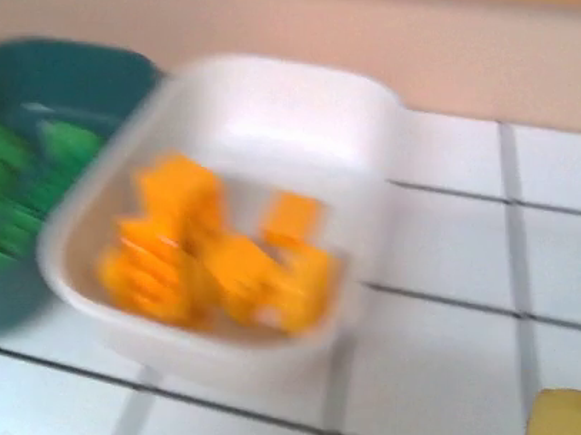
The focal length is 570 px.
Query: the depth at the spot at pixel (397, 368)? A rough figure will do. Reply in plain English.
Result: The spot at pixel (397, 368) sits about 12 in away.
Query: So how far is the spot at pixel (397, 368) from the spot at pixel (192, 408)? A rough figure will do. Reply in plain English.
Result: About 4 in apart.
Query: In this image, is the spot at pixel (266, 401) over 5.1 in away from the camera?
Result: Yes
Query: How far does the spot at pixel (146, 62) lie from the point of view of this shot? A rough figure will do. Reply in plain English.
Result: Roughly 16 in from the viewpoint.
